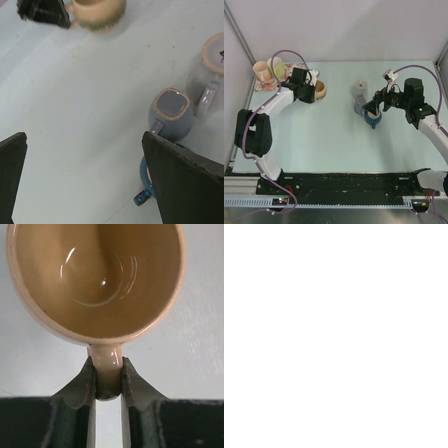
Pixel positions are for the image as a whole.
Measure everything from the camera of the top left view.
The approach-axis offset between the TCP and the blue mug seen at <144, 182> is 19 mm.
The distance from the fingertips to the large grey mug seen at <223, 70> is 212 mm.
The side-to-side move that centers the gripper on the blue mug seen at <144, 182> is 82 mm right.
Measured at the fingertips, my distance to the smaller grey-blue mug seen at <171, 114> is 158 mm.
